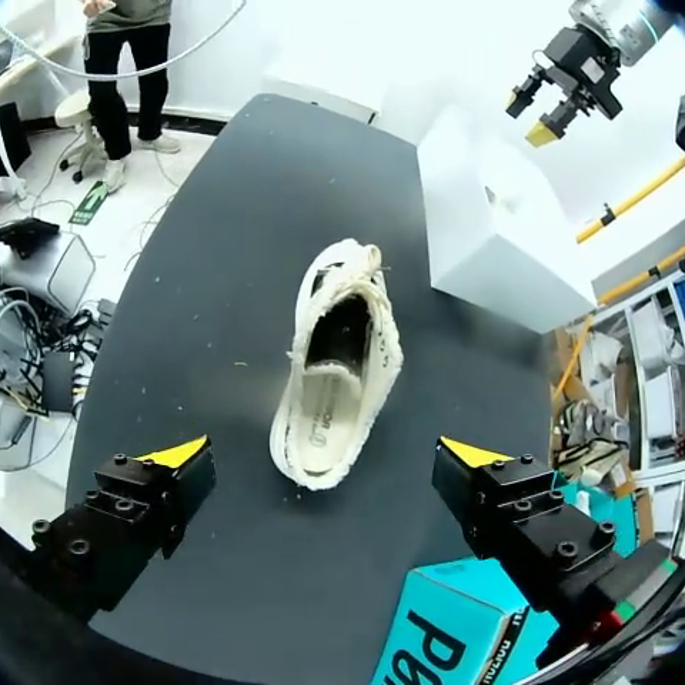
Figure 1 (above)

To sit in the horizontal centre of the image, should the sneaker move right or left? right
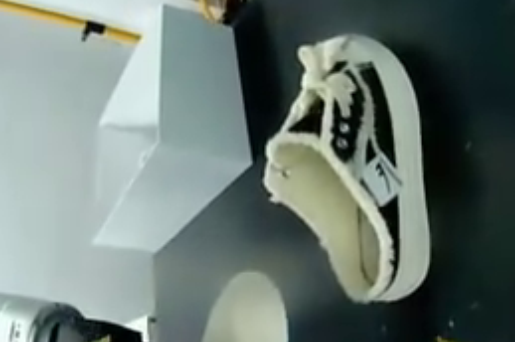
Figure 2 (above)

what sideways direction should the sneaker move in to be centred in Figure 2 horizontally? left
